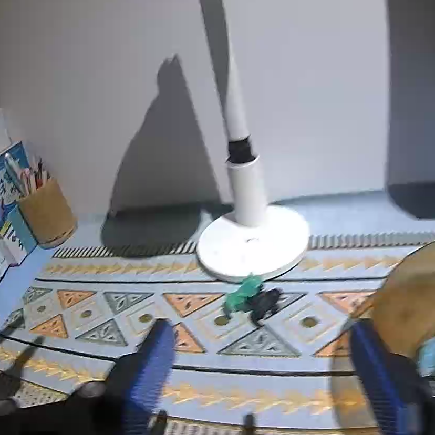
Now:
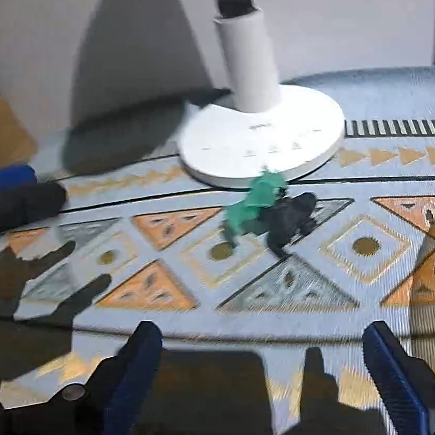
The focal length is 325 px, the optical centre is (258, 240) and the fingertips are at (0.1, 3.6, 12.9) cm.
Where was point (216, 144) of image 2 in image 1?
[222, 249]
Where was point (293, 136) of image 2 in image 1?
[273, 247]
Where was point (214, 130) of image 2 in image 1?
[220, 238]
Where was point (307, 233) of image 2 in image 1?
[274, 313]
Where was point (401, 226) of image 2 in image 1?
[334, 311]
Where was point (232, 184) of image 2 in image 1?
[230, 279]
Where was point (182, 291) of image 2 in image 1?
[196, 342]
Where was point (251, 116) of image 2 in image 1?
[246, 230]
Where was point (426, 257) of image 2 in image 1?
[347, 329]
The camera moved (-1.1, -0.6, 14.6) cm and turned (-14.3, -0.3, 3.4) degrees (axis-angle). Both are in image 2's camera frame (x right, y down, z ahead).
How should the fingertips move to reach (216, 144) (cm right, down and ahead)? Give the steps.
In image 1: (222, 249)
Lens distortion: too large to triangulate
Depth by eye ≈ 28.4 cm
Right of the camera ≈ -3.8 cm
Down from the camera ≈ -8.7 cm
Offset = (right, down, depth) - fingertips = (-3.8, -8.7, 28.4) - (0.1, 3.6, 12.9) = (-3.9, -12.3, 15.5) cm
Between the fingers? no
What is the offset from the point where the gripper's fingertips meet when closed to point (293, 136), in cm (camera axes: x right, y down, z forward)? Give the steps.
In image 1: (273, 247)
Lens distortion: too large to triangulate
Depth by eye ≈ 26.8 cm
Right of the camera ≈ 3.0 cm
Down from the camera ≈ -9.0 cm
Offset = (right, down, depth) - fingertips = (3.0, -9.0, 26.8) - (0.1, 3.6, 12.9) = (2.9, -12.6, 13.9) cm
Between the fingers? no
